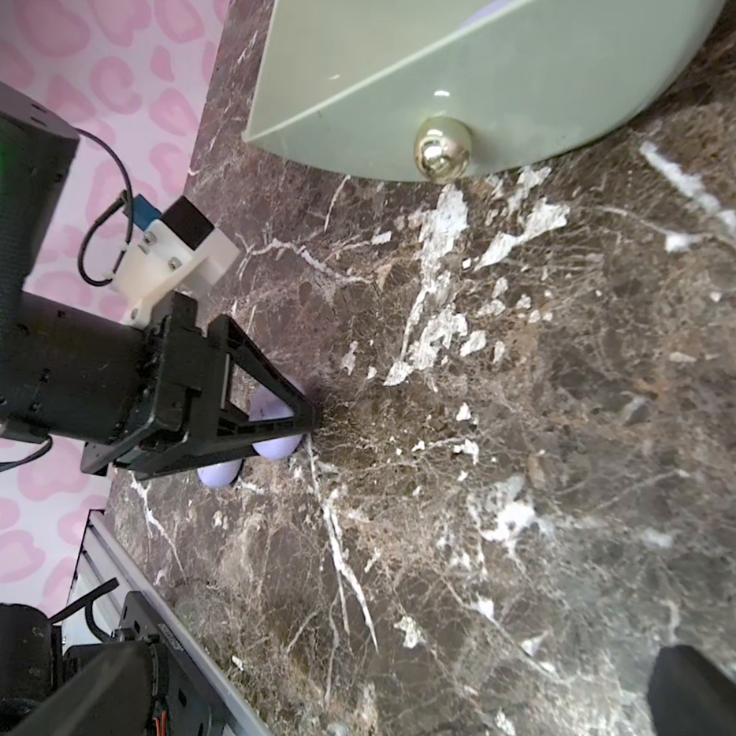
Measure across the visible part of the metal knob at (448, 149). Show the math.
Real size: about 2.2 cm
Edge pixels: (414, 149), (472, 149)
Apparent size = 472 - 414 = 58 px
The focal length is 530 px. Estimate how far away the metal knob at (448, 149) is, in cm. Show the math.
Depth = focal length * real size / apparent size = 530 * 2.2 / 58 = 20.1 cm
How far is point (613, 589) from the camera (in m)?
0.18
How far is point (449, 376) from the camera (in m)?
0.25
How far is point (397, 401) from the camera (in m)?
0.28
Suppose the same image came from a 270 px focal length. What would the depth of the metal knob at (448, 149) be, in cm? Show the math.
Depth = focal length * real size / apparent size = 270 * 2.2 / 58 = 10.2 cm
